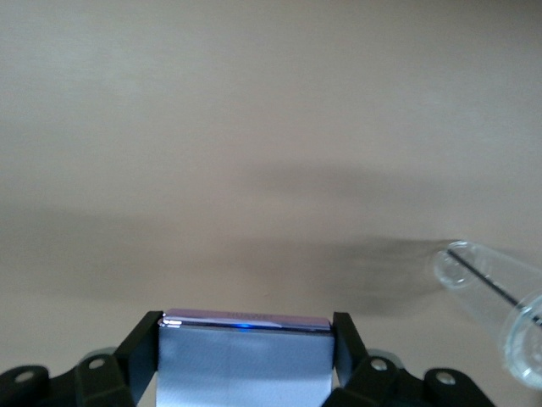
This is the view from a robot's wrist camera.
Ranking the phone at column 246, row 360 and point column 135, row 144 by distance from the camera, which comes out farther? Farther: point column 135, row 144
